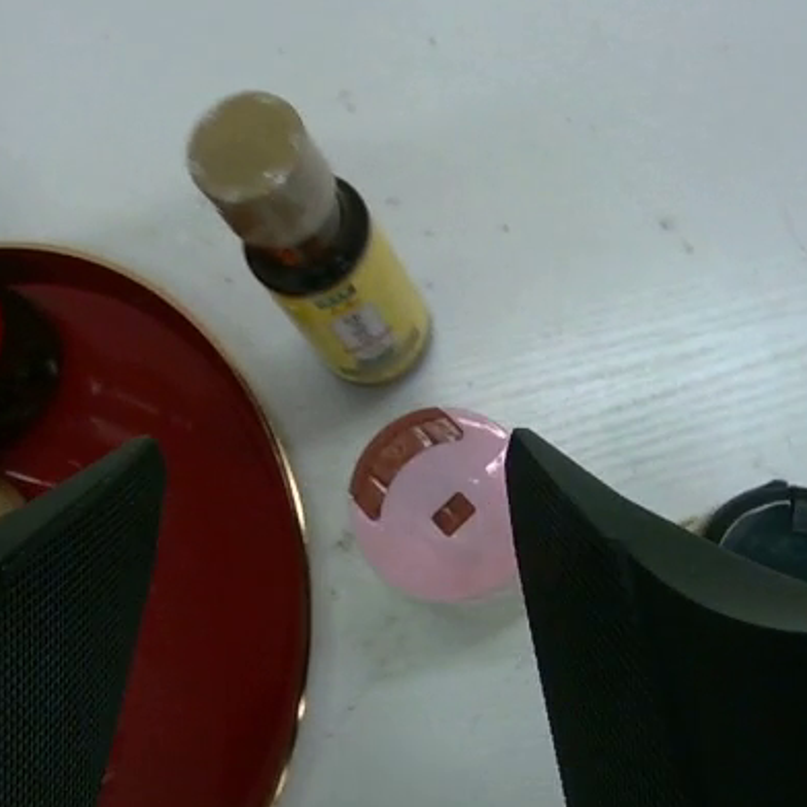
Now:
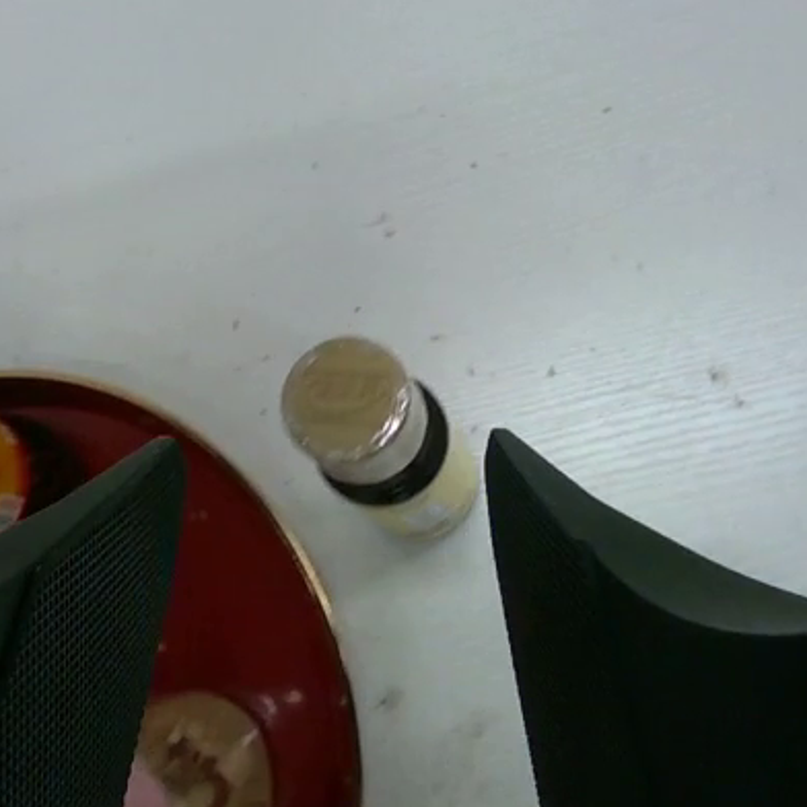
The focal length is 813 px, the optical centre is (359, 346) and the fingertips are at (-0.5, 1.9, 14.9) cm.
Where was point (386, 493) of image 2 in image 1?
[305, 276]
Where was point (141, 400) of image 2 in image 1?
[116, 265]
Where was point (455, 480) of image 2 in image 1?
[395, 302]
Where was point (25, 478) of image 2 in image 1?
out of view
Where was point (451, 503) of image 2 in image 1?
[393, 325]
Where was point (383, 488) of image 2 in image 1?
[302, 271]
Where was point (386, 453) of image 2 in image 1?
[282, 196]
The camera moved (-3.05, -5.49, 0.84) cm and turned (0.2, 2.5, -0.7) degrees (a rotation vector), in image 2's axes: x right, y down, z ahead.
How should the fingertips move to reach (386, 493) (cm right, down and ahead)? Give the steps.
Same point in image 1: (305, 276)
Lens distortion: small
Without the rotation = (305, 276) rotated by (-0.2, -2.5, 0.7) degrees = (270, 278)
Parallax in y = 278 - 493 = -215 px
Pixels from centre = 278 - 346 = -68 px
Depth = (focal length × move down - pixels from centre × move ahead) / parallax = (813 × (-5.49) - (-68) × 0.84) / (-215) = (-4463.37 - (-57.12)) / (-215) = -4406.25 / (-215) = 20.5 cm
Right of the camera = (x - centre x) × depth / focal length = (386 - 359) × 20.5 / 813 = 0.7 cm
Down from the camera = (y - centre y) × depth / focal length = (493 - 346) × 20.5 / 813 = 3.7 cm
From the fingertips = (right, down, depth) - fingertips = (0.7, 3.7, 20.5) - (-0.5, 1.9, 14.9) = (1.2, 1.8, 5.6) cm
If I closed now, would that point be between the fingertips? no
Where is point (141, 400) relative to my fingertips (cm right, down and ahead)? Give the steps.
Same point in image 1: (116, 265)
Lens distortion: small
Without the rotation = (116, 265) rotated by (-0.2, -2.5, 0.7) degrees = (78, 264)
Parallax in y = 264 - 400 = -136 px
Pixels from centre = 264 - 346 = -82 px
Depth = (focal length × move down - pixels from centre × move ahead) / parallax = (813 × (-5.49) - (-82) × 0.84) / (-136) = (-4463.37 - (-68.88)) / (-136) = -4394.49 / (-136) = 32.3 cm
Right of the camera = (x - centre x) × depth / focal length = (141 - 359) × 32.3 / 813 = -8.7 cm
Down from the camera = (y - centre y) × depth / focal length = (400 - 346) × 32.3 / 813 = 2.1 cm
From the fingertips = (right, down, depth) - fingertips = (-8.7, 2.1, 32.3) - (-0.5, 1.9, 14.9) = (-8.2, 0.2, 17.4) cm
If I closed now, would that point be between the fingertips? no
